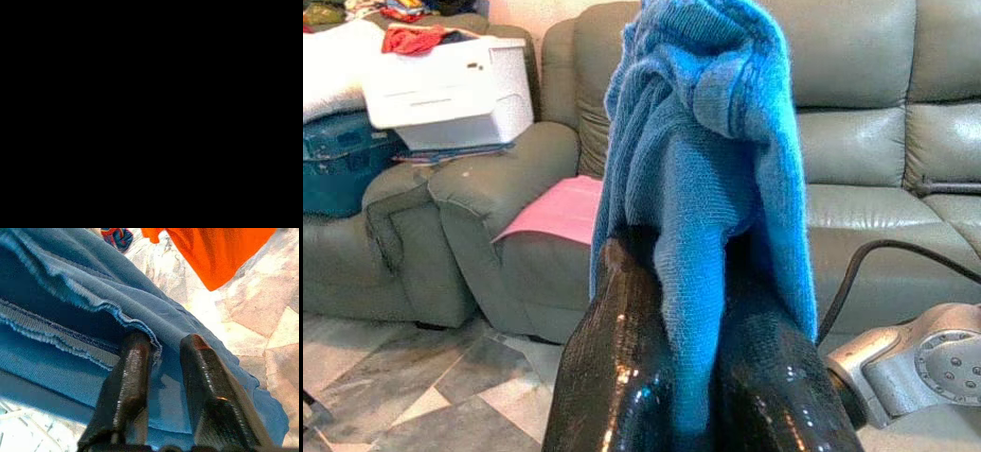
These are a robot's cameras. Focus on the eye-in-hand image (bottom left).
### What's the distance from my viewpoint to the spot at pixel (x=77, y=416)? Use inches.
I'd say 3.5in.

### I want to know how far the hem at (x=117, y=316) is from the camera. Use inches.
Its depth is about 3.4in.

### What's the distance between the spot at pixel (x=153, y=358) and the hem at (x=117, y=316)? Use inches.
Estimated: 1.1in.

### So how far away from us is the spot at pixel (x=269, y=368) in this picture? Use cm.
The depth is 63.1cm.

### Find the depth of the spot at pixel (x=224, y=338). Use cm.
The spot at pixel (x=224, y=338) sits about 76.9cm away.

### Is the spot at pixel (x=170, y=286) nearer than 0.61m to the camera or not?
No

